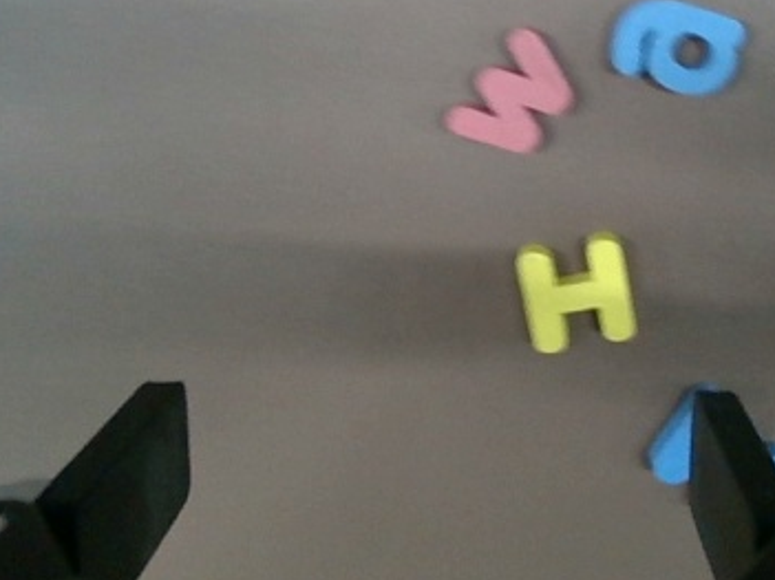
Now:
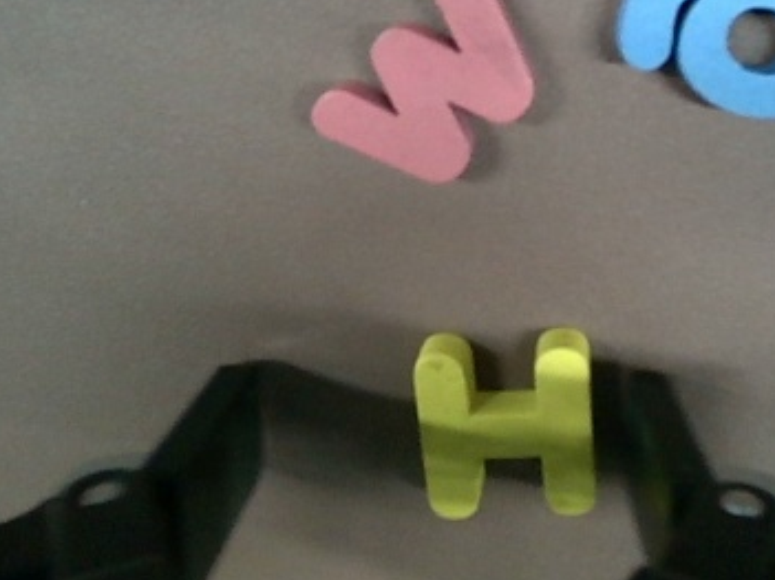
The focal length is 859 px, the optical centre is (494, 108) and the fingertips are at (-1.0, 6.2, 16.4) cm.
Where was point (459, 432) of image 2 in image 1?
[548, 299]
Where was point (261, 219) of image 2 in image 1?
[419, 187]
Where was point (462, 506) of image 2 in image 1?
[556, 344]
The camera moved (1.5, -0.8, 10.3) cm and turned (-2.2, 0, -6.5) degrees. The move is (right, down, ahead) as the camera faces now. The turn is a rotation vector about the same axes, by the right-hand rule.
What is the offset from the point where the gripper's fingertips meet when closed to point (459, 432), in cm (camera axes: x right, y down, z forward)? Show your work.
In image 1: (548, 299)
Lens distortion: small
Without the rotation = (548, 299) rotated by (2.2, 0, 6.5) degrees = (528, 270)
Disparity in y = 270 - 432 = -162 px
Pixels from centre = 270 - 108 = 162 px
Depth = (focal length * move down - pixels from centre * move ahead) / disparity = (859 * (-0.8) - 162 * 10.3) / (-162) = (-687.2 - 1668.6) / (-162) = -2355.8 / (-162) = 14.5 cm
Right of the camera = (x - centre x) * depth / focal length = (459 - 494) * 14.5 / 859 = -0.6 cm
Down from the camera = (y - centre y) * depth / focal length = (432 - 108) * 14.5 / 859 = 5.5 cm
From the fingertips = (right, down, depth) - fingertips = (-0.6, 5.5, 14.5) - (-1.0, 6.2, 16.4) = (0.4, -0.7, -1.9) cm
Is that point where the fingertips would close? yes
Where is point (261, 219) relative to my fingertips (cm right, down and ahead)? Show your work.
In image 1: (419, 187)
Lens distortion: small
Without the rotation = (419, 187) rotated by (2.2, 0, 6.5) degrees = (413, 145)
Disparity in x = 413 - 261 = 152 px
Pixels from centre = 413 - 494 = -81 px
Depth = (focal length * move right - pixels from centre * move ahead) / disparity = (859 * 1.5 - (-81) * 10.3) / 152 = (1288.5 - (-834.3)) / 152 = 2122.8 / 152 = 14.0 cm
Right of the camera = (x - centre x) * depth / focal length = (261 - 494) * 14.0 / 859 = -3.8 cm
Down from the camera = (y - centre y) * depth / focal length = (219 - 108) * 14.0 / 859 = 1.8 cm
From the fingertips = (right, down, depth) - fingertips = (-3.8, 1.8, 14.0) - (-1.0, 6.2, 16.4) = (-2.8, -4.4, -2.4) cm
Is that point where the fingertips would close? no
